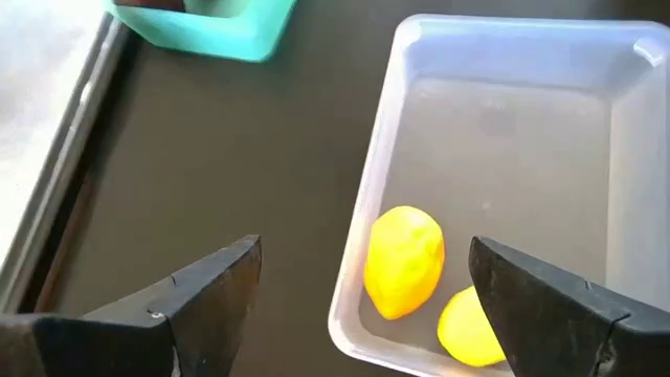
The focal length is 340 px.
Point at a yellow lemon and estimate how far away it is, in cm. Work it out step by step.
Location: (405, 250)
Edge pixels: (394, 319), (414, 207)
Span in the image = sqrt((414 - 394)^2 + (319 - 207)^2) = 114 px
True span: about 7.7 cm
Distance from the camera = focal length * true span / span in the image = 340 * 7.7 / 114 = 23.0 cm
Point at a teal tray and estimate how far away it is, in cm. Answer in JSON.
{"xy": [231, 29], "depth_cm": 31.5}
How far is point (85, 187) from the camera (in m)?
0.358
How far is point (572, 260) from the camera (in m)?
0.246
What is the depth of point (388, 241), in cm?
23.2
